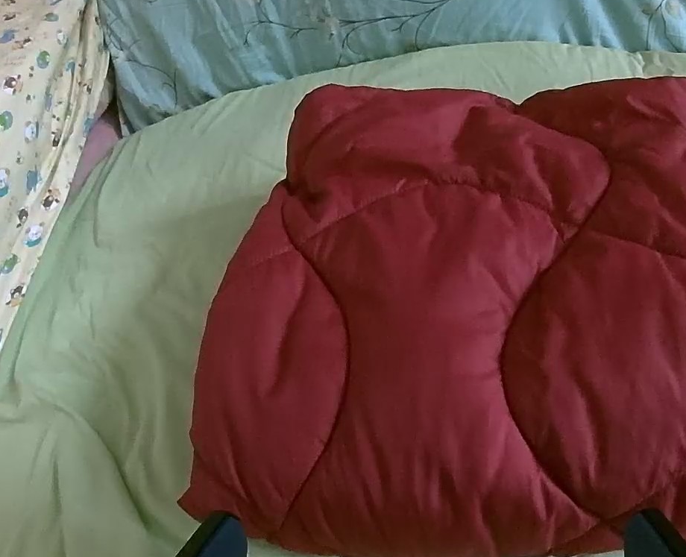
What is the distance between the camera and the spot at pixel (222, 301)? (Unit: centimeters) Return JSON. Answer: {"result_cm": 27.3}
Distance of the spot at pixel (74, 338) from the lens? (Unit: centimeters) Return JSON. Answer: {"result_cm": 46.0}
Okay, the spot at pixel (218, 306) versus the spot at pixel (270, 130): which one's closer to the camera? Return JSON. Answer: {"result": "spot at pixel (218, 306)"}
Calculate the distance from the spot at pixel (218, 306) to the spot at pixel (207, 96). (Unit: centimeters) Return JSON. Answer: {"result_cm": 60.0}
